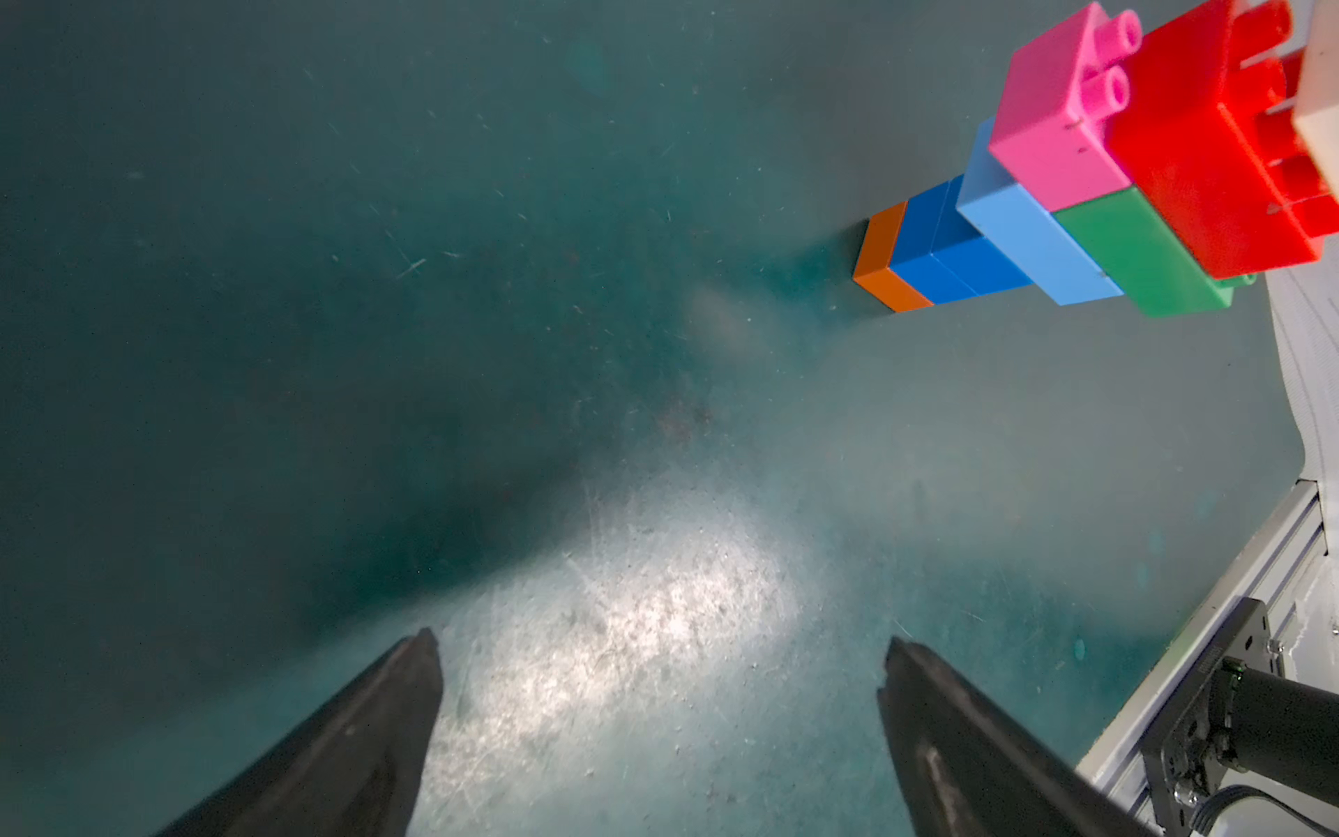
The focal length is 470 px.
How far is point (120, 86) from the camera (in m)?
0.11
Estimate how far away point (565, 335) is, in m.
0.15
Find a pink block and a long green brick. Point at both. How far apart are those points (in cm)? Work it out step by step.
Pink block: at (1067, 88), depth ≈ 10.4 cm
Long green brick: at (1118, 228), depth ≈ 12.1 cm
Difference across the image ≈ 3.6 cm
Depth difference = 12.1 - 10.4 = 1.7 cm
Distance = √(difference across the image² + depth difference²) = √(3.6² + 1.7²) = 4.0 cm
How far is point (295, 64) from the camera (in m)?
0.12
